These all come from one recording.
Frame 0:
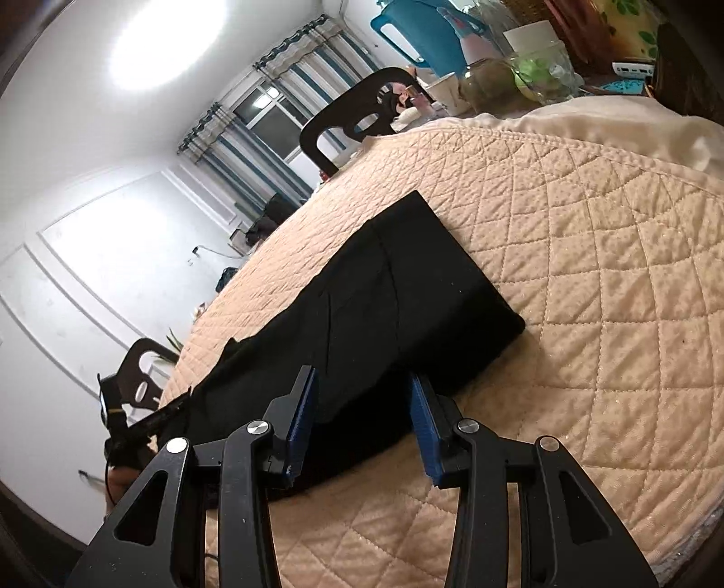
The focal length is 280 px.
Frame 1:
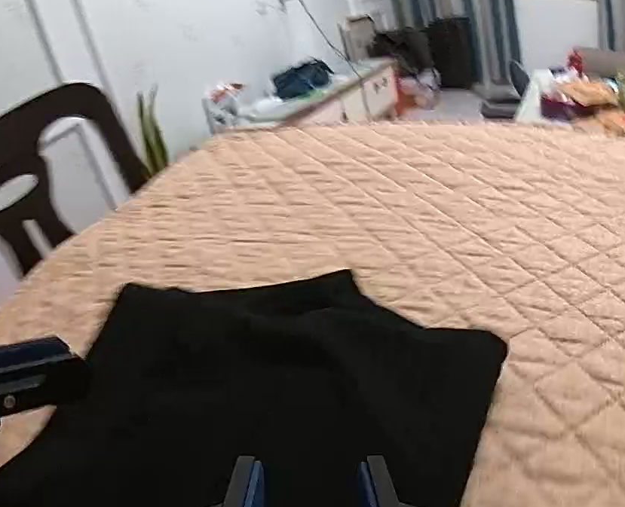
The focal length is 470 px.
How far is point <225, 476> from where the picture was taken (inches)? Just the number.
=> 6.1
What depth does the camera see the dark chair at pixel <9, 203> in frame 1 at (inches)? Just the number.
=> 22.5
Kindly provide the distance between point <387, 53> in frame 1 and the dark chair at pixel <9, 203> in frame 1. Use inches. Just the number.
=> 128.3
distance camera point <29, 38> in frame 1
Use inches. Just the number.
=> 49.0
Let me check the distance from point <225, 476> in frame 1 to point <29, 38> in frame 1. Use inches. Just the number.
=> 65.3
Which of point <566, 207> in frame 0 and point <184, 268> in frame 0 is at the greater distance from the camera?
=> point <184, 268> in frame 0
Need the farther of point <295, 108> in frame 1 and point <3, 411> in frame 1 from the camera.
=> point <295, 108> in frame 1
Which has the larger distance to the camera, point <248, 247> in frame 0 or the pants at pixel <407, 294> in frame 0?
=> point <248, 247> in frame 0
